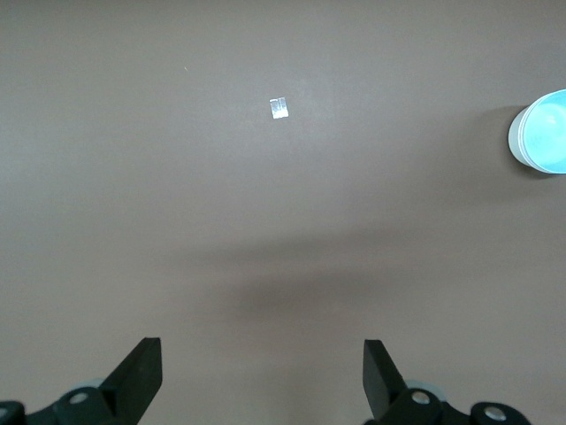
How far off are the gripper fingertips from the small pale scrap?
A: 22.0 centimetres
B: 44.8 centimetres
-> B
